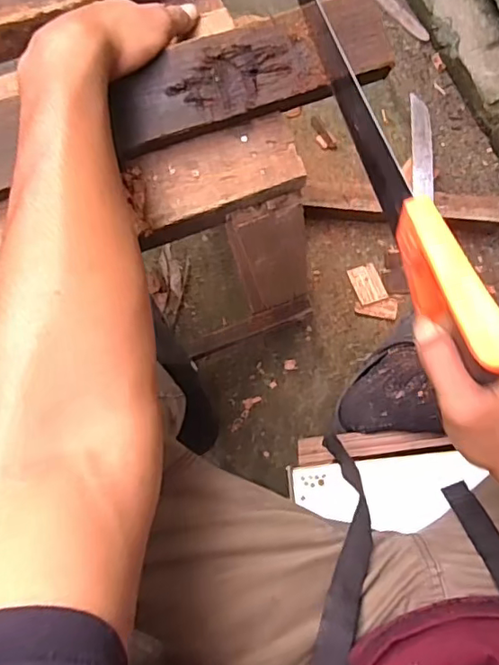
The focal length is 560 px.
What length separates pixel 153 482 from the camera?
0.266 m

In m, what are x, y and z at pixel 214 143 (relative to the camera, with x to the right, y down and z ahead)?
(-0.025, -0.142, 0.407)

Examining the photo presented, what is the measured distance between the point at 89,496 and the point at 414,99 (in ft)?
2.519

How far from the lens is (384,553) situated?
1.447 feet

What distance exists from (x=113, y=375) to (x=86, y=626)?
101mm

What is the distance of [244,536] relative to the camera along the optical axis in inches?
15.33

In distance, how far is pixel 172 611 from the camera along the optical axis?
35.0 centimetres

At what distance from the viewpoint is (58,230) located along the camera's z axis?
0.927ft

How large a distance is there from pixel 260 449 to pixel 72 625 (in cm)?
58.9

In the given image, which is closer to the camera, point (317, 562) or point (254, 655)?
point (254, 655)

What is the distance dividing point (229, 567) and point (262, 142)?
29.0 centimetres

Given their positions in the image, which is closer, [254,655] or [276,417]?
[254,655]

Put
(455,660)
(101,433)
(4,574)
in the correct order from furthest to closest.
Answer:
(455,660) → (101,433) → (4,574)

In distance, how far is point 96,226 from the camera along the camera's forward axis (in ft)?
0.945

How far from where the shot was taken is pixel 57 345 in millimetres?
264

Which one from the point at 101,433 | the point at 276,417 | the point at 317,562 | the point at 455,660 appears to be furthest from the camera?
the point at 276,417

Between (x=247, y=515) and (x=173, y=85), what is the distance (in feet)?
0.984

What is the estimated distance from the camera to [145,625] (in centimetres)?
33.8

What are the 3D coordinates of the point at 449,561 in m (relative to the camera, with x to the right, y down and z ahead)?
(0.151, 0.169, 0.420)

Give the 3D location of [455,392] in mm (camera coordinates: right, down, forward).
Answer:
(112, 32, 293)

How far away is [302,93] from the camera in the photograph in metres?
0.378

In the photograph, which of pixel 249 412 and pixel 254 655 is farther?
pixel 249 412

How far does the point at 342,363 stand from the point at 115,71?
0.537m
